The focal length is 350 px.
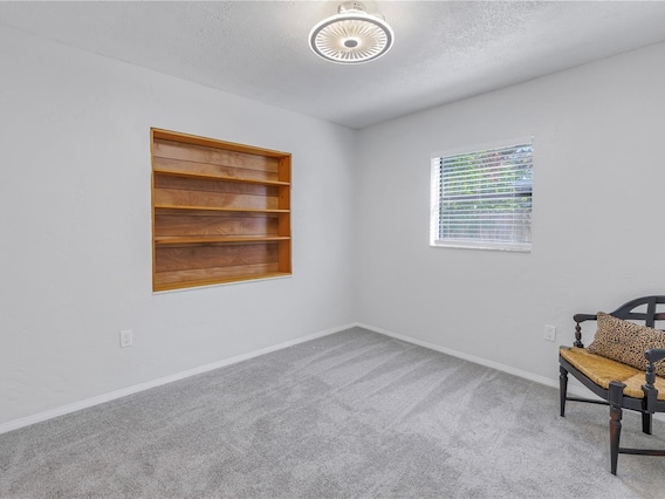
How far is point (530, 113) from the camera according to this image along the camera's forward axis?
9.32 ft

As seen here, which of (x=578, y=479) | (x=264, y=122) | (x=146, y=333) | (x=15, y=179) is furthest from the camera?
(x=264, y=122)

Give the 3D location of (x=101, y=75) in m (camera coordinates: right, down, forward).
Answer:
(-1.63, -1.23, 2.49)

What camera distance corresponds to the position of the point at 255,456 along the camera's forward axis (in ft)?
6.41

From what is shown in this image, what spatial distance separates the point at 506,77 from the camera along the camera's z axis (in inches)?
110

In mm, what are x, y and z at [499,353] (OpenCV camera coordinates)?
(1480, 918, 3115)

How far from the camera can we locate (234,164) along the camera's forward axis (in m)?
3.41

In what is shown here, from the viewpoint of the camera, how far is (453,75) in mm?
2745

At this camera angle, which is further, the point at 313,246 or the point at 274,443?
the point at 313,246

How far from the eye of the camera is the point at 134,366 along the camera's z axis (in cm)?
271

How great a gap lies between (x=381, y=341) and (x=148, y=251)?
247 centimetres

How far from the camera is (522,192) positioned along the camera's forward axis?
2.98 meters

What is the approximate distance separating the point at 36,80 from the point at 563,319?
4.05 m

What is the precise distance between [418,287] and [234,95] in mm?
2611

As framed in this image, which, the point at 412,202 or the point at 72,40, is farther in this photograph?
the point at 412,202

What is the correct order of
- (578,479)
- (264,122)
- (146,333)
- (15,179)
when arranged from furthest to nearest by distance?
(264,122) → (146,333) → (15,179) → (578,479)

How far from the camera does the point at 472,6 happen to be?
190cm

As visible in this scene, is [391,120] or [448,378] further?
[391,120]

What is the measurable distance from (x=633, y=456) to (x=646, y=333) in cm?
68

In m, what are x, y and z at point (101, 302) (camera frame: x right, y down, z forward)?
(-1.66, 0.38, 2.54)

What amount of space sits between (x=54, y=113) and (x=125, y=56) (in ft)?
2.04

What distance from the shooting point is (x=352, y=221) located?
173 inches

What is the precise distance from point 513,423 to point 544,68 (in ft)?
8.29
